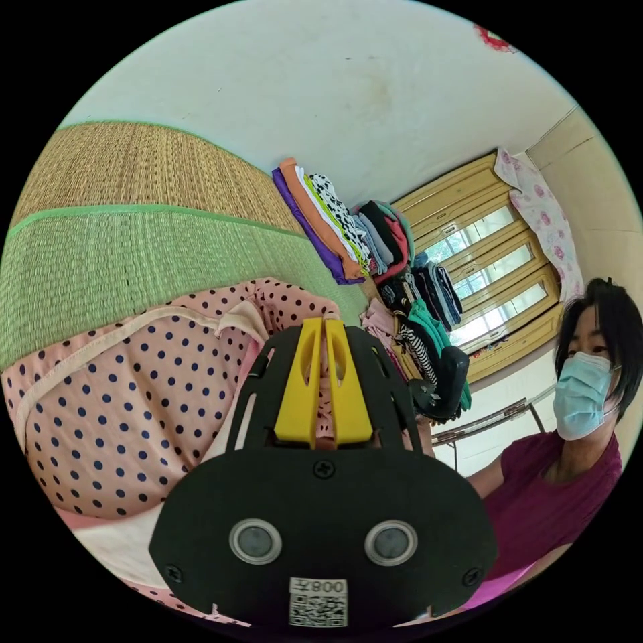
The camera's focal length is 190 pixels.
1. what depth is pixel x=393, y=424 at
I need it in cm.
6.4 centimeters.
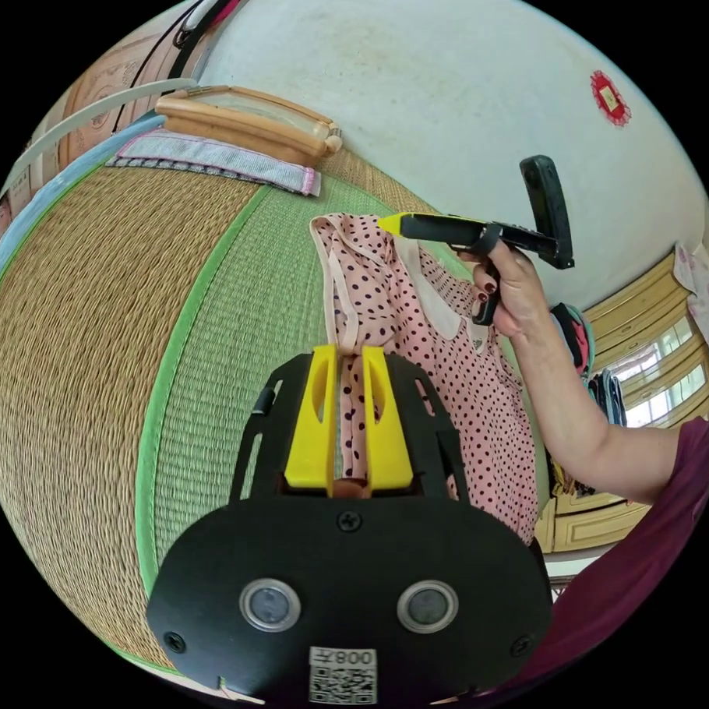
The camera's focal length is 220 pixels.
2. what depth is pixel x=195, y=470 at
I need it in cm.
13.1 centimeters.
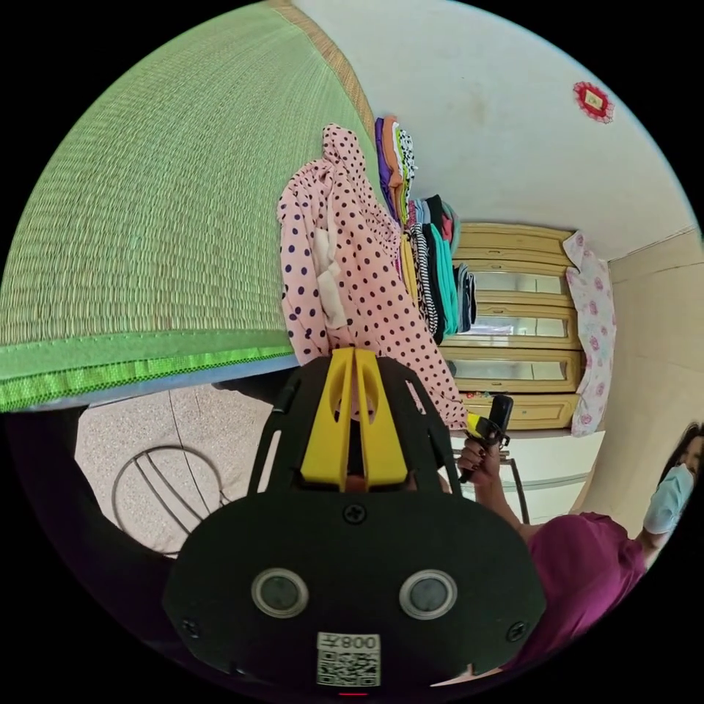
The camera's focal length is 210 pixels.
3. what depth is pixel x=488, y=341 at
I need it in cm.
176.9 centimeters.
